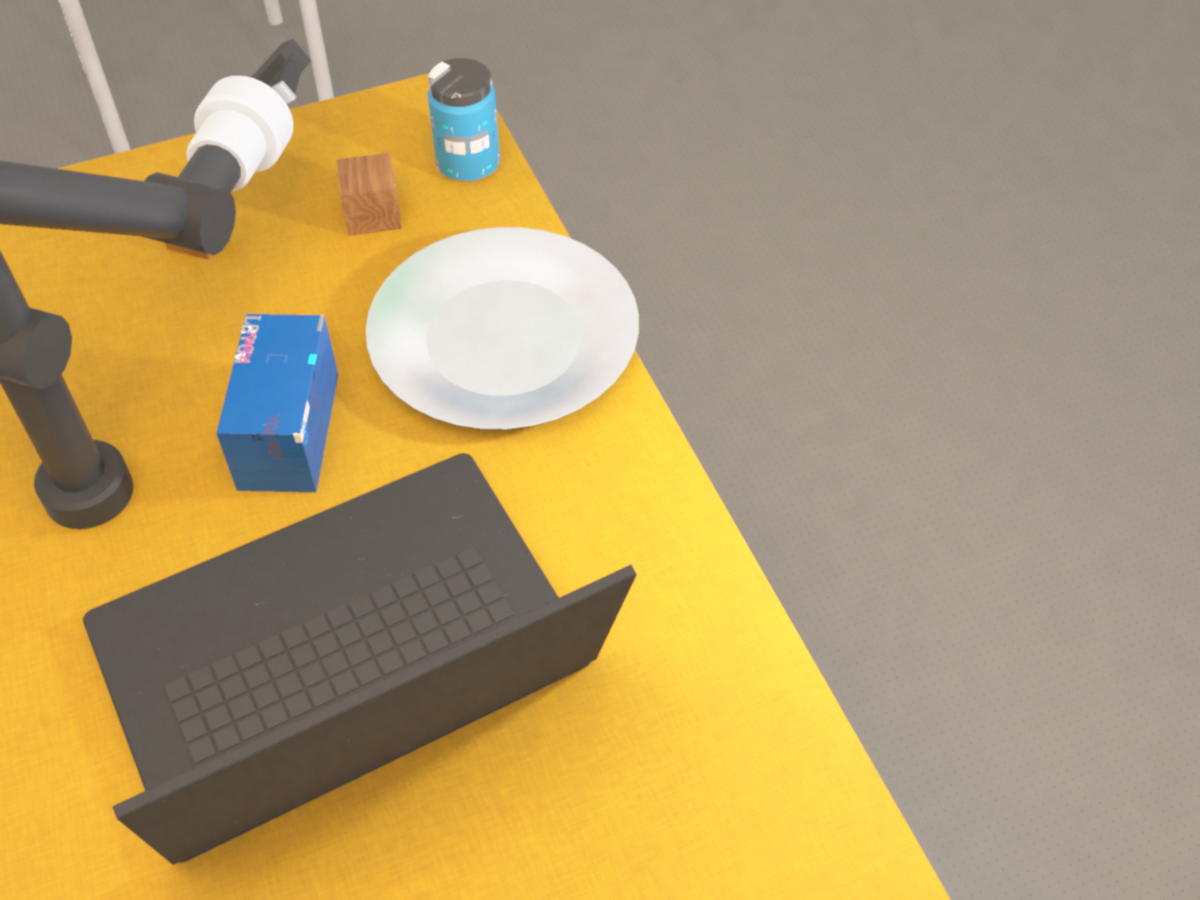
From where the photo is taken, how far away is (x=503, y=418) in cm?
121.7

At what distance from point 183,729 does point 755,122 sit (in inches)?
75.78

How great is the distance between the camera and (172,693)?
1.06 meters

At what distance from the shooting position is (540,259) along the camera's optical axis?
1343 millimetres

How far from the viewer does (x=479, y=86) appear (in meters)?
1.35

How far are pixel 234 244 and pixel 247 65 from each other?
154.9 cm

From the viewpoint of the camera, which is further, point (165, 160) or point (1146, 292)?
point (1146, 292)

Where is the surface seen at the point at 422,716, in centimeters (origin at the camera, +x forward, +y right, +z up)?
(95.3, -12.2, -18.3)

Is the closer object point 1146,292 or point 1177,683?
point 1177,683

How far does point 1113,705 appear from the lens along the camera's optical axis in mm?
1912

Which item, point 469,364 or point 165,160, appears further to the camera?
point 165,160

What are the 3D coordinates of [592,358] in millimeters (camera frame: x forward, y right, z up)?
(1270, -7, 84)

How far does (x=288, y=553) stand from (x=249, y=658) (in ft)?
0.33

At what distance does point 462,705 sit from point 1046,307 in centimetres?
168.0

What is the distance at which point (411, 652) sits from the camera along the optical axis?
1.08 metres

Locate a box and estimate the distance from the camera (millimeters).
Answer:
(279, 403), 1146 millimeters

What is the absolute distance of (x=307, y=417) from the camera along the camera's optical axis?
1.15m

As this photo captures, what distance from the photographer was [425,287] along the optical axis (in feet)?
4.34

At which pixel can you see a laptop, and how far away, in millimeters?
[327,643], 1086 millimeters
